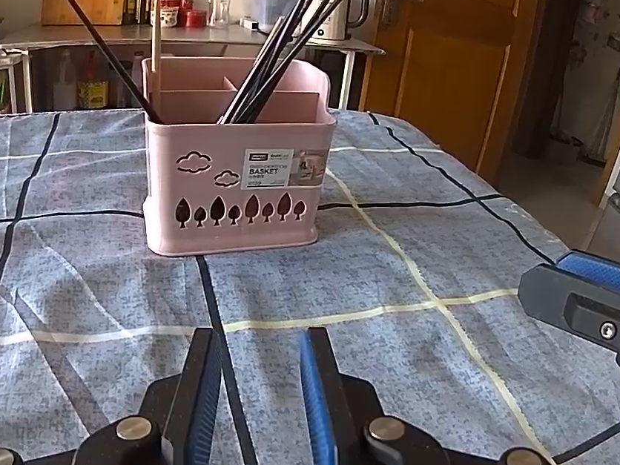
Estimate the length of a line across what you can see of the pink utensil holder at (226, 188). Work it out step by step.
Actual span ≈ 14.2 cm
Edges: (147, 155), (326, 160)
Apparent span = √((326 - 147)² + (160 - 155)²) = 179 px
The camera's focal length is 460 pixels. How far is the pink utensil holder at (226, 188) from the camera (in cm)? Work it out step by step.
Depth = focal length × actual span / apparent span = 460 × 14.2 / 179 = 36.5 cm
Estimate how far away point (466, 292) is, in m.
0.35
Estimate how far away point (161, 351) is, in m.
0.27
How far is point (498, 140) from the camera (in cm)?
185.9
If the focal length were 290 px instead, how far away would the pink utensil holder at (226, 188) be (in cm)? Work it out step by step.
Depth = focal length × actual span / apparent span = 290 × 14.2 / 179 = 23.0 cm
